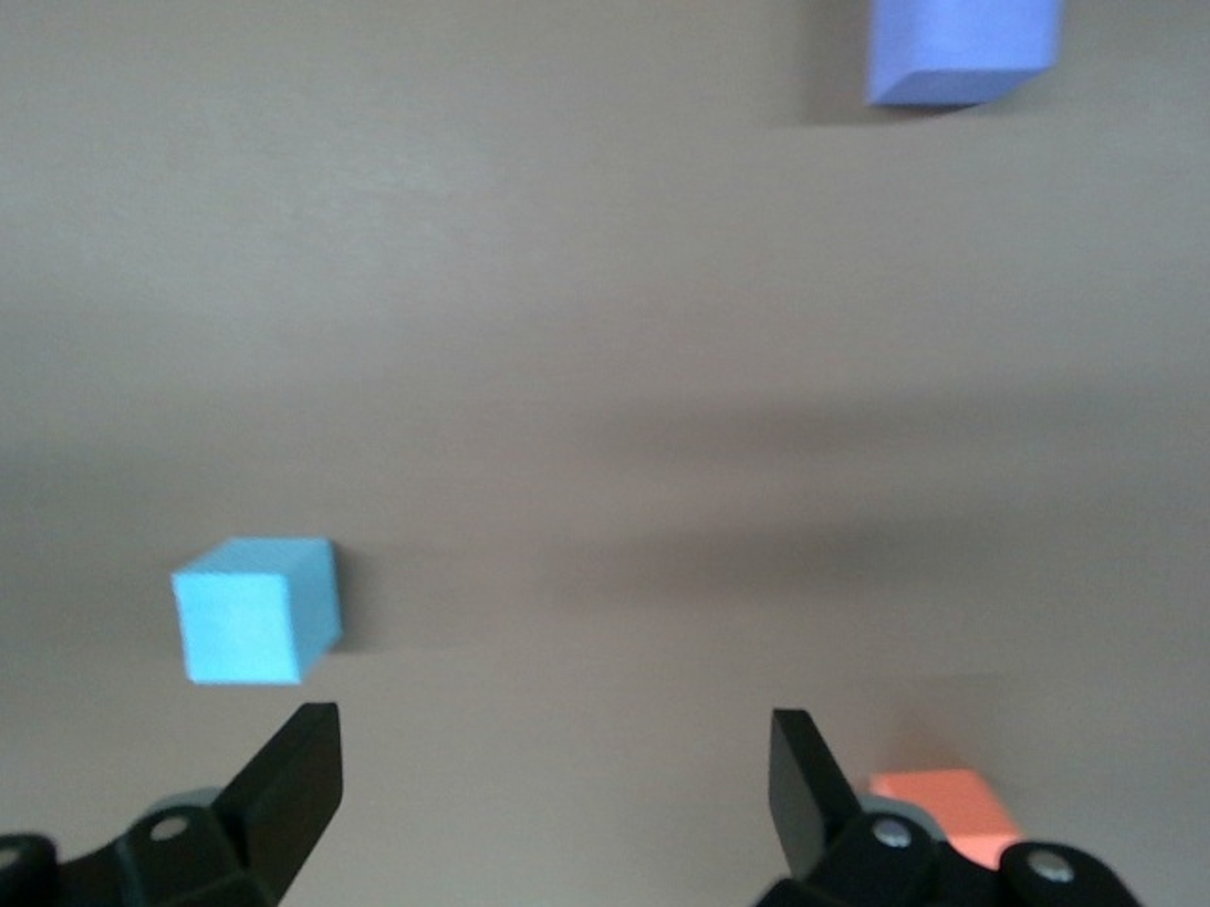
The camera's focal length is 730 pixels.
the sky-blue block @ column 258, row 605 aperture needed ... 84 mm
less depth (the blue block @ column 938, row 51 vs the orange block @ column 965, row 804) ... The blue block
